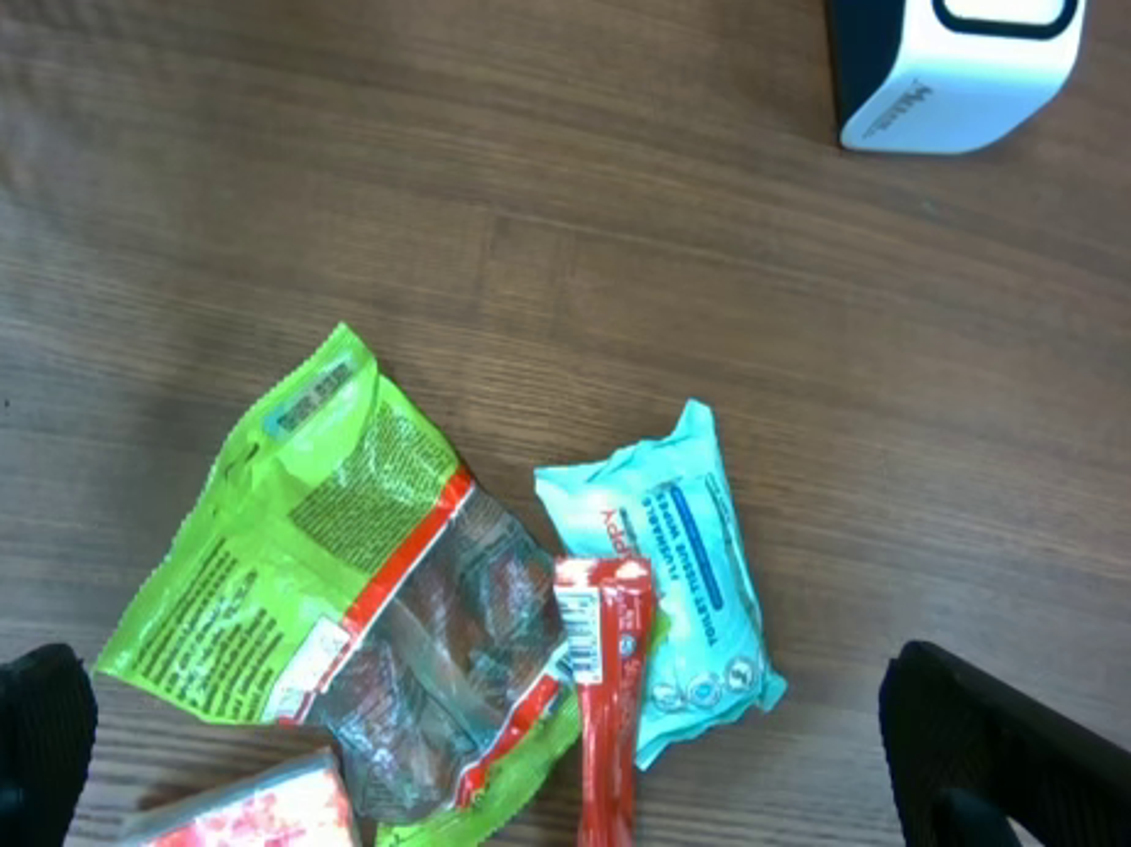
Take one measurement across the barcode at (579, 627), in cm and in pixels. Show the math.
Real size ≈ 3.4 cm
Edges: (577, 589), (583, 685)
Size in pixels = √((583 - 577)² + (685 - 589)²) = 96 px
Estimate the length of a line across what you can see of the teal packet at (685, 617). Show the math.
Real size ≈ 11.0 cm
Edges: (623, 450), (724, 720)
Size in pixels = √((724 - 623)² + (720 - 450)²) = 288 px
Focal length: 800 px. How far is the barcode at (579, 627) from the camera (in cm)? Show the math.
Distance = focal length × real size / size in pixels = 800 × 3.4 / 96 = 28.3 cm
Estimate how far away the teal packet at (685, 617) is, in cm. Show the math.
Distance = focal length × real size / size in pixels = 800 × 11.0 / 288 = 30.6 cm
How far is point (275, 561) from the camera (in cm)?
27.1
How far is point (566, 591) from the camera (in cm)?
28.1
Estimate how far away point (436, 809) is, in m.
0.270
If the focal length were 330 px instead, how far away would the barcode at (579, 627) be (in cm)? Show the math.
Distance = focal length × real size / size in pixels = 330 × 3.4 / 96 = 11.7 cm
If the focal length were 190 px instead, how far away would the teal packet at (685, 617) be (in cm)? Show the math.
Distance = focal length × real size / size in pixels = 190 × 11.0 / 288 = 7.3 cm
